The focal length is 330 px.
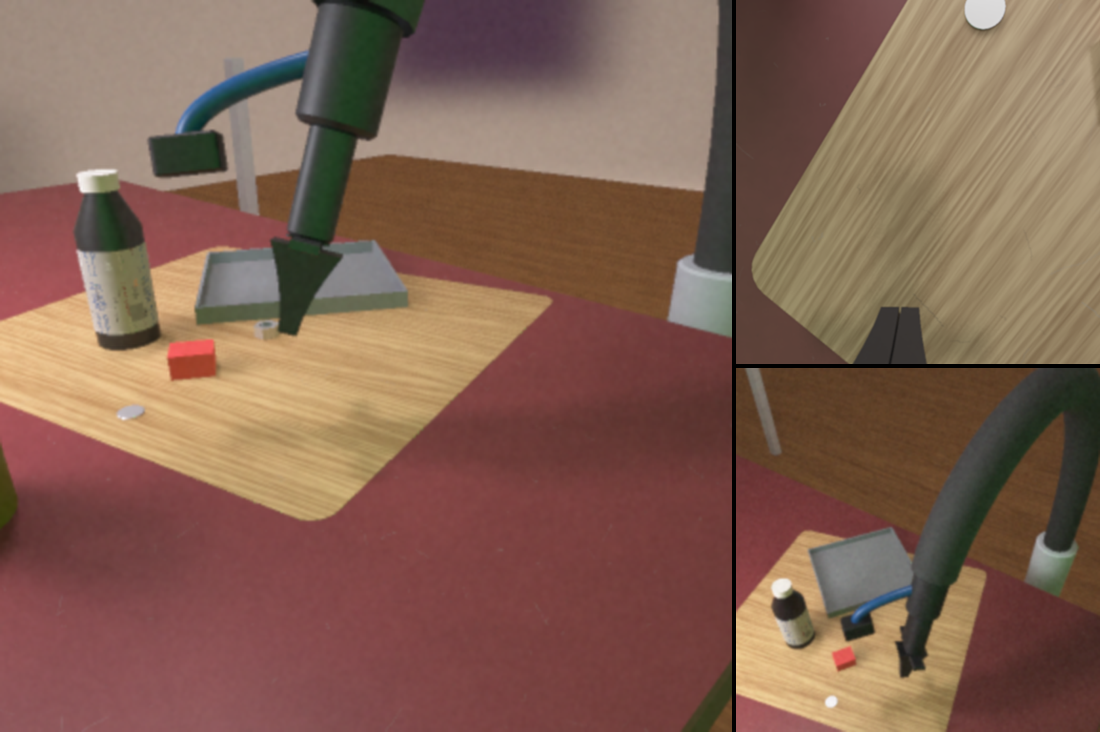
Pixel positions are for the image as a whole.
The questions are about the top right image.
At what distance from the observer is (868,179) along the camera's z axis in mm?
168

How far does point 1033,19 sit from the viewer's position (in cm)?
14.1

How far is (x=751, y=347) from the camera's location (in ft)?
0.64

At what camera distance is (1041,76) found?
143 mm

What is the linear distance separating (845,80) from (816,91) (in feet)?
0.06

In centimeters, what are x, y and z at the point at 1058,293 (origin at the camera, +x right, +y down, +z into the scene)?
(6.6, 5.1, 15.1)

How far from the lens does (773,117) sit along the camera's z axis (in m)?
0.18

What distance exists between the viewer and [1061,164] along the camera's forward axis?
14.5 cm

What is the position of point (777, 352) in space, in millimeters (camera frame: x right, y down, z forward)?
(-78, 95, 192)

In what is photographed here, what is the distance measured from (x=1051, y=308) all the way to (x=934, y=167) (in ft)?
0.28

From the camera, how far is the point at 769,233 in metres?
0.18

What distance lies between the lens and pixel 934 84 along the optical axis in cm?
15.5

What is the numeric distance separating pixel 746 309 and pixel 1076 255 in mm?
180

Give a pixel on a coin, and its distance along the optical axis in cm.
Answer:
[985,8], 14.4 cm
